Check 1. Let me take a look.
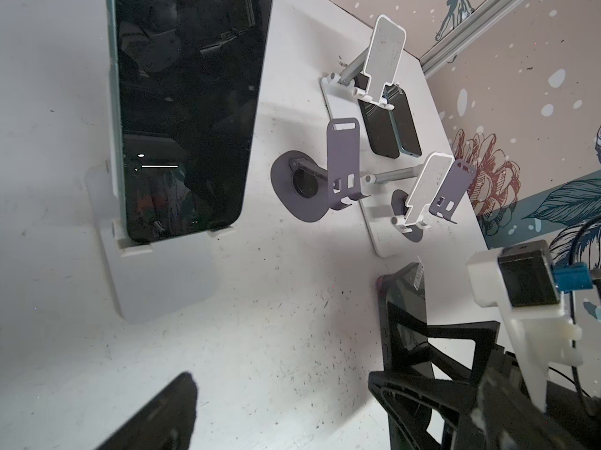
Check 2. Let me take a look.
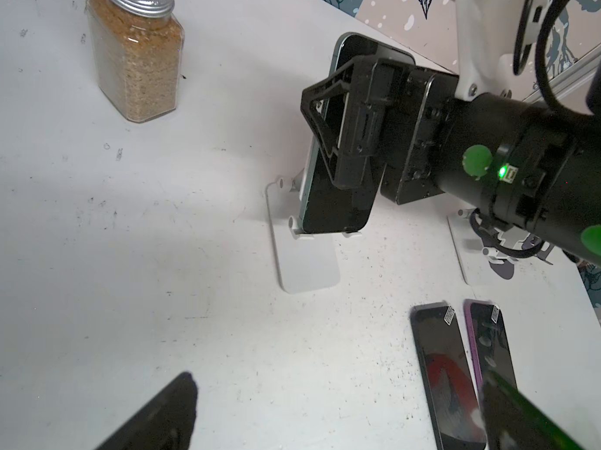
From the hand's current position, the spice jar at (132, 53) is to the left.
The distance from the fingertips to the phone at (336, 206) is 17 centimeters.
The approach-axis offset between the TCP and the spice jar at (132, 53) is 18 centimeters.
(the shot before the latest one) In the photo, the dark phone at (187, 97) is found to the left of the gripper.
